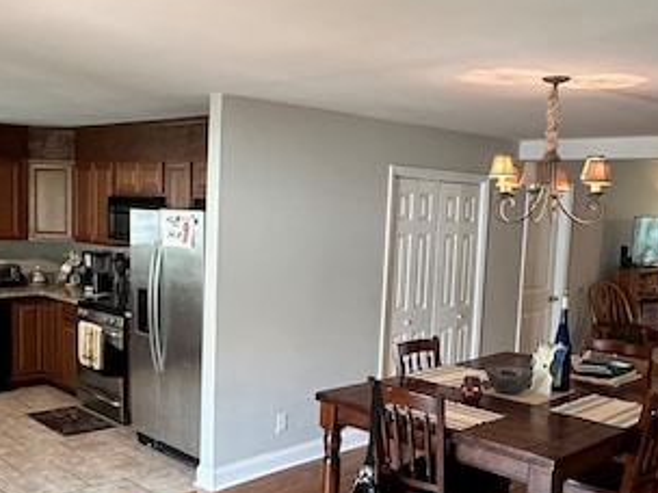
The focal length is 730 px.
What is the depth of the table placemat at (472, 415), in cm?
320.6
